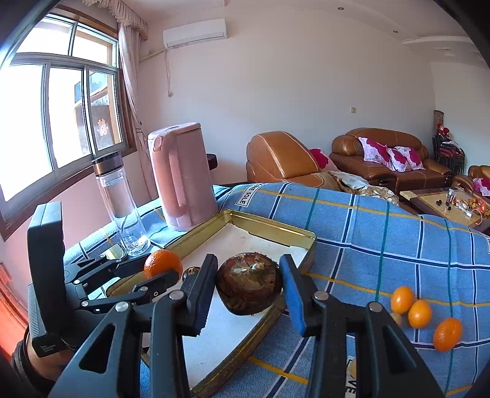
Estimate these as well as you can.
The z-distance from the camera to the tablecloth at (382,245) is 10.5 inches.
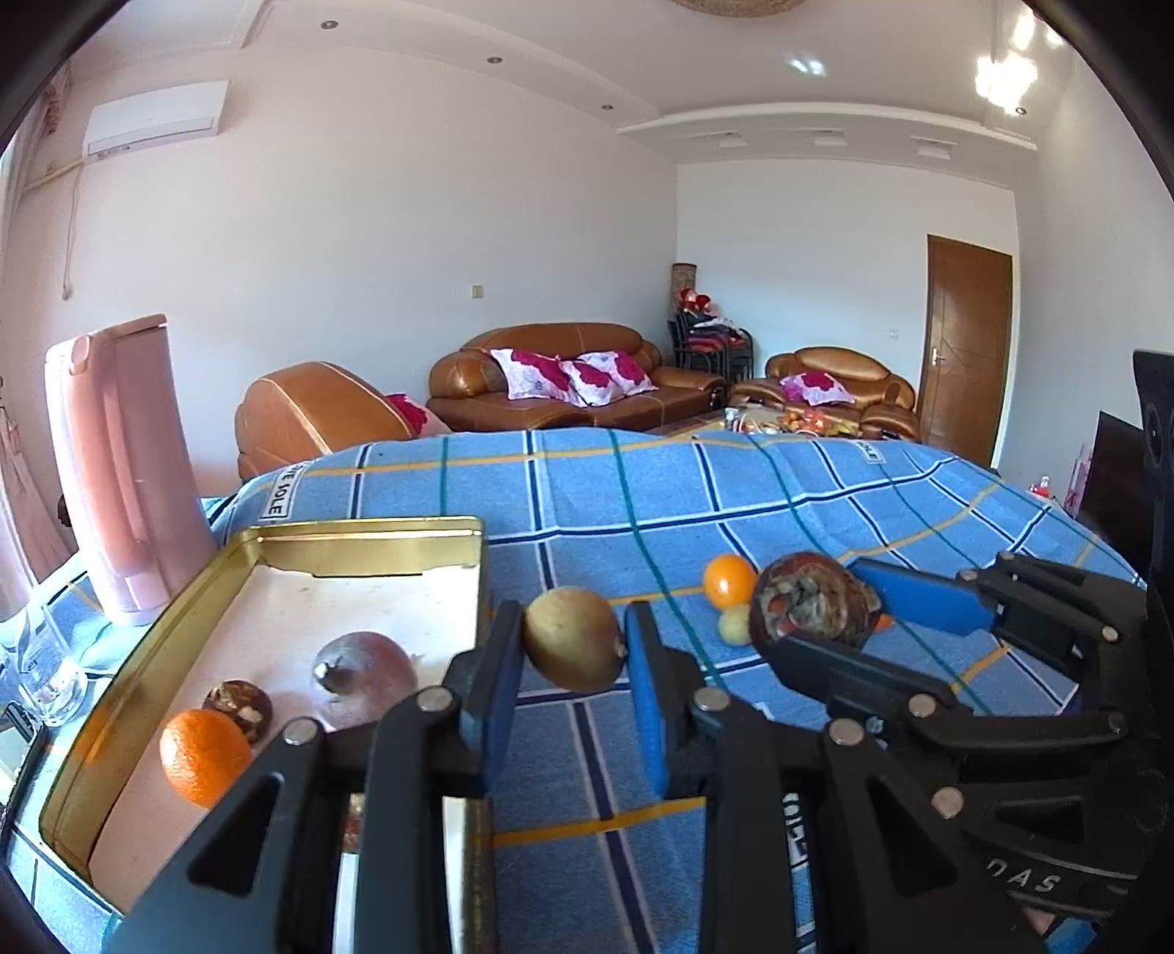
The z-distance from the camera to the kiwi is 4.2 inches.
